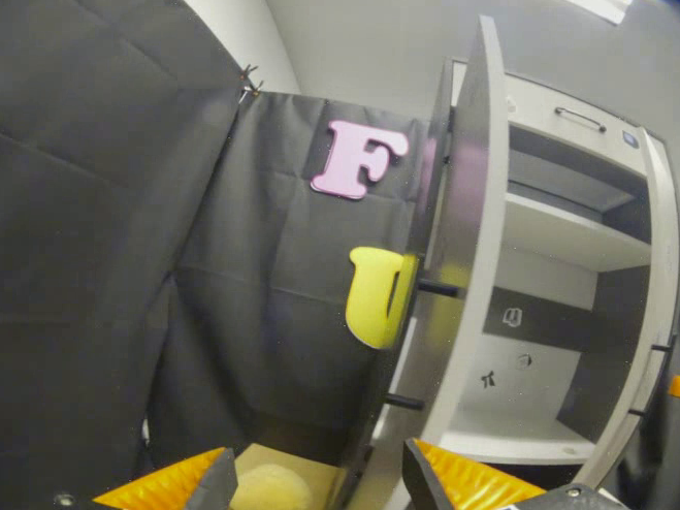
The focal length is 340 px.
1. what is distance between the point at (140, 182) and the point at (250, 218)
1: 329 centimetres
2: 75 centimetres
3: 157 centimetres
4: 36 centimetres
4
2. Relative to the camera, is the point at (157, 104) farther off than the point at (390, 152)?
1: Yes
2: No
2
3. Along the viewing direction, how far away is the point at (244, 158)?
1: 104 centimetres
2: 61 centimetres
1
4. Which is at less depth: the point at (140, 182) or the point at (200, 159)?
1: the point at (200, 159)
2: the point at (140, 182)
2
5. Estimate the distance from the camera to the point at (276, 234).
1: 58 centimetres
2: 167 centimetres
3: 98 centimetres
3
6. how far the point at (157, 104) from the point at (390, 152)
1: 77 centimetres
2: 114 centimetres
1
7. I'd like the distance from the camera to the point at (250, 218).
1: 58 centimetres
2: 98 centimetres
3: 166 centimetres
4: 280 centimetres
2
